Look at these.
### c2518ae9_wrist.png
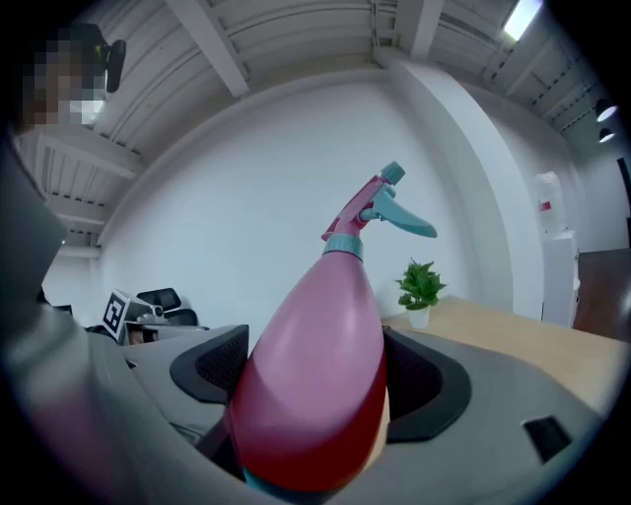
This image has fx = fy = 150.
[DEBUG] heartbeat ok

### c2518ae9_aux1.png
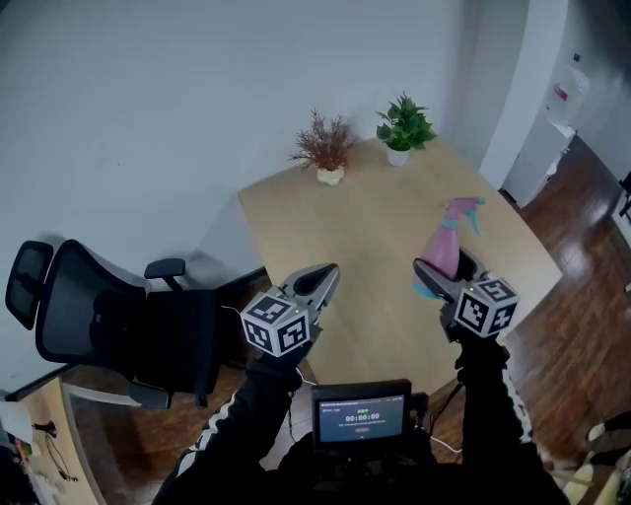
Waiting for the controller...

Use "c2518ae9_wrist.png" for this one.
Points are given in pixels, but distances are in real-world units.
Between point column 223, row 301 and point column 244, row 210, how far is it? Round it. 0.9m
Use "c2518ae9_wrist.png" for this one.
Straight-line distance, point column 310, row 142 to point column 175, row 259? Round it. 2.0m
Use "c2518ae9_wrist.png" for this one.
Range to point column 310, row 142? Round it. 1.2m
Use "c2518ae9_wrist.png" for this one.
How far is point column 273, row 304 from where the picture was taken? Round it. 1.3m
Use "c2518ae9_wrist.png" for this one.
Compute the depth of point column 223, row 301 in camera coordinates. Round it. 1.3m
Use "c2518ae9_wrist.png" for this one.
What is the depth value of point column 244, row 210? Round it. 1.3m
